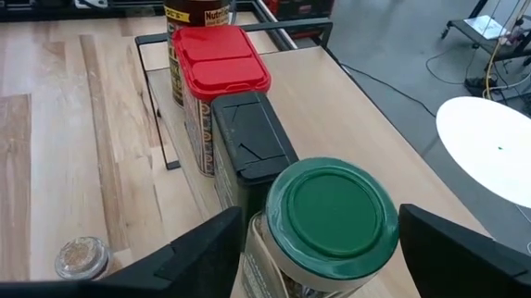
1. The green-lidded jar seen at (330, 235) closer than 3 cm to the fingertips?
yes
